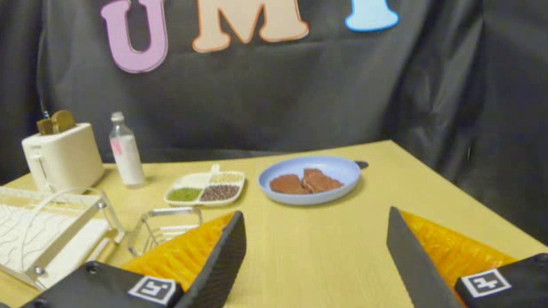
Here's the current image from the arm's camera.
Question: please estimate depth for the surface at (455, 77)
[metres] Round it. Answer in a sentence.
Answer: The surface at (455, 77) has a depth from the camera of 0.72 m.

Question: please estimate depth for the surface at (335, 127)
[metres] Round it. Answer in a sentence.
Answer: The surface at (335, 127) has a depth from the camera of 0.86 m.

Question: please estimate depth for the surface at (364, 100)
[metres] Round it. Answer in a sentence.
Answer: The surface at (364, 100) has a depth from the camera of 0.81 m.

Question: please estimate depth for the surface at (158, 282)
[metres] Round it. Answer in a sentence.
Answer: The surface at (158, 282) has a depth from the camera of 0.09 m.

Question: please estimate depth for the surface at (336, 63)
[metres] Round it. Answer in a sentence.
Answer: The surface at (336, 63) has a depth from the camera of 0.80 m.

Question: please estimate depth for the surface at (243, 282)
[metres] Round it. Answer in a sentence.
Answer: The surface at (243, 282) has a depth from the camera of 0.32 m.

